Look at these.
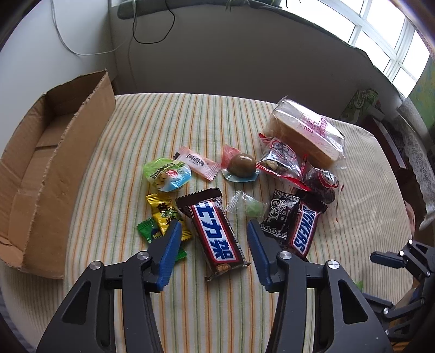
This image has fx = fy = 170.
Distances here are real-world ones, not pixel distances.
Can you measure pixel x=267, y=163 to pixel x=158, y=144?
11.8 cm.
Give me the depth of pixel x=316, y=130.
16.7 cm.
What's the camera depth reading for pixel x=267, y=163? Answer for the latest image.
14.1 cm.
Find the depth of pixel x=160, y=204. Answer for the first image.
13.2 cm.
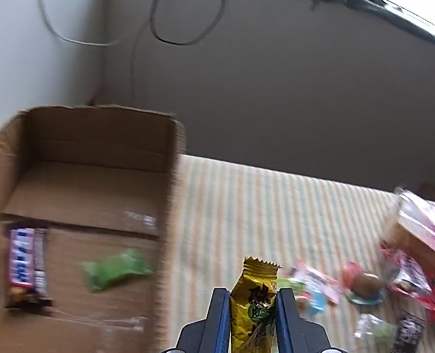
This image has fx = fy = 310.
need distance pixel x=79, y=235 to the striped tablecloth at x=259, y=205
16.4 cm.
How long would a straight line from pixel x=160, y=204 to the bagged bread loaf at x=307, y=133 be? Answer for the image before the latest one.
17.1 cm.
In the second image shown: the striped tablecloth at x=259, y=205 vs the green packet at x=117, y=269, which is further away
The striped tablecloth.
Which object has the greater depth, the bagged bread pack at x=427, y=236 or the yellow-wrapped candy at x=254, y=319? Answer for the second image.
The bagged bread pack.
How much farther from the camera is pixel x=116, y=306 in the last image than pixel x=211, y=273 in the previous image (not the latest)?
7.1 cm.
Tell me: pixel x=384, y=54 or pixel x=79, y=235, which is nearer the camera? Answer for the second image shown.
Pixel x=79, y=235.
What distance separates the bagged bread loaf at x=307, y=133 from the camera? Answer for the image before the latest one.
16.3 cm.
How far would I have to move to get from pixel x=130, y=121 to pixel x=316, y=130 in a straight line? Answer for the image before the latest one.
23.6 cm.
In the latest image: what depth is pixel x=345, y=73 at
62.3 cm.
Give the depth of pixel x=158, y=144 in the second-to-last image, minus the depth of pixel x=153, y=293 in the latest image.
-2.7 cm.
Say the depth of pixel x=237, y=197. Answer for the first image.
15.4 cm.
